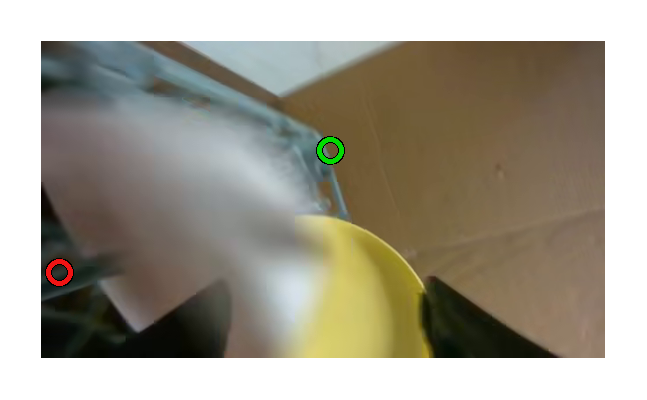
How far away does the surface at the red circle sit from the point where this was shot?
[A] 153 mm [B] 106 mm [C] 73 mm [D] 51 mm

A

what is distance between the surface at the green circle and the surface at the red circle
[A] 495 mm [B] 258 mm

A

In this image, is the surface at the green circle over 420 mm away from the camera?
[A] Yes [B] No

A

